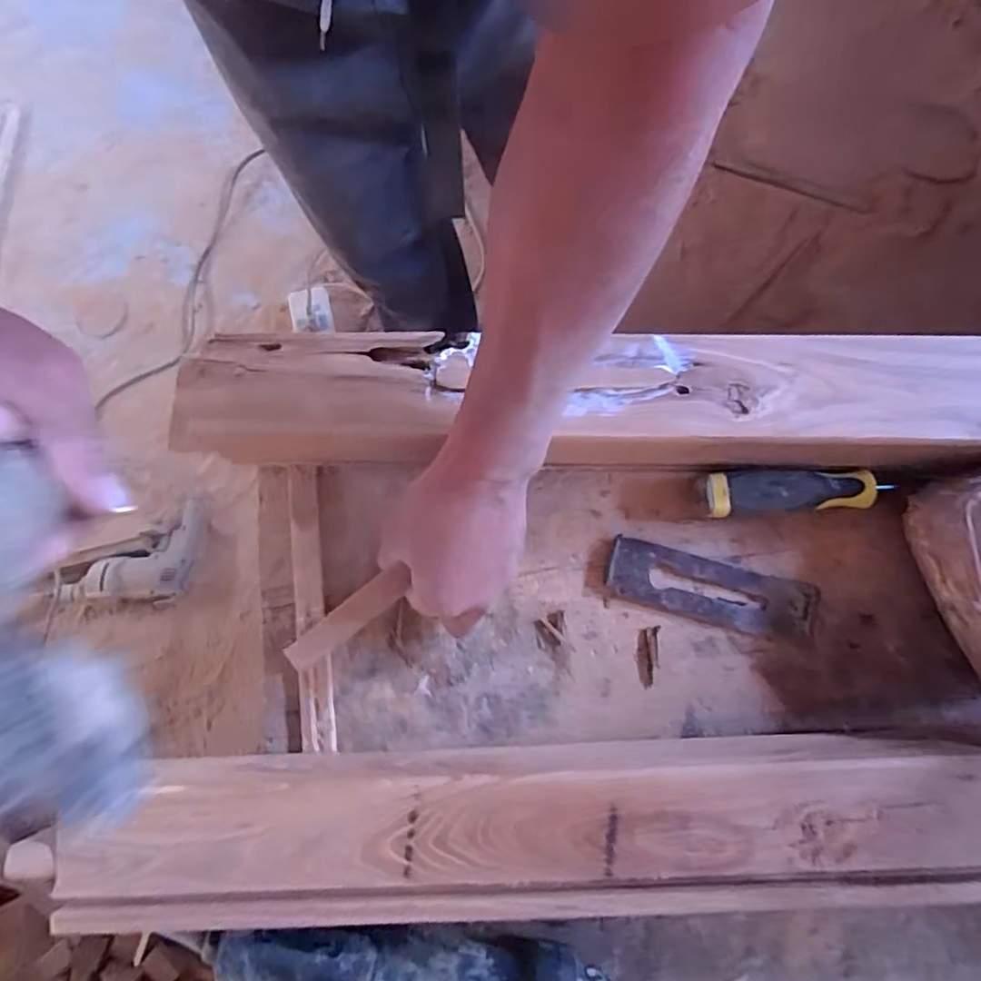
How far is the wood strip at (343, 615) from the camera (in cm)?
44.5
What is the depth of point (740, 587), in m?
0.447
